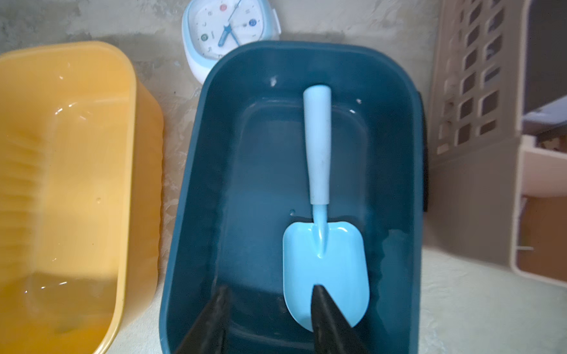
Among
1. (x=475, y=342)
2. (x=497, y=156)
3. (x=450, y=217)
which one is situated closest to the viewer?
(x=497, y=156)

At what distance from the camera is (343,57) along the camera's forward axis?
0.582ft

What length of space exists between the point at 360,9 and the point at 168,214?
0.302 metres

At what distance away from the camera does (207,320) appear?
0.236 feet

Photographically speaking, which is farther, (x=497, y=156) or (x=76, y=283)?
(x=76, y=283)

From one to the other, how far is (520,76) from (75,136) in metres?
0.391

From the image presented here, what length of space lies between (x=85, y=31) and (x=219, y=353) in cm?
37.3

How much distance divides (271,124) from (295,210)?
0.284 ft

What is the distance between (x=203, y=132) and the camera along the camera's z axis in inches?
6.58

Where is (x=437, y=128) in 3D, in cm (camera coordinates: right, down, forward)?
(14.3, -4.3, 21.3)

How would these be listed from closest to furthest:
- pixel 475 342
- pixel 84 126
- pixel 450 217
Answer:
1. pixel 450 217
2. pixel 475 342
3. pixel 84 126

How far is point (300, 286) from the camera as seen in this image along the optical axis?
184mm

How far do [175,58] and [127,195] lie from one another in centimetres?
17.2

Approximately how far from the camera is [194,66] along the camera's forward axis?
213 millimetres

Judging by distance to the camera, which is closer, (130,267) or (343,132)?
(130,267)

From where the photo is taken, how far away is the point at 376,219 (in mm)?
197

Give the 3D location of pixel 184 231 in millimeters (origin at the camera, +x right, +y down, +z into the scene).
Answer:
(-73, 38, 154)

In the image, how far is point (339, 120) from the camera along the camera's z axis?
0.745ft

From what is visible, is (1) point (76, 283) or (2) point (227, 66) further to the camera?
(1) point (76, 283)

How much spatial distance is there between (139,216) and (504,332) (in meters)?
0.324

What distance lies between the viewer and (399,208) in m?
0.166

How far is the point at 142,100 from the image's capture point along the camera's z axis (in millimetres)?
180

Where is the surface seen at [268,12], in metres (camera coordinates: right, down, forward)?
(-0.016, -0.156, 0.221)
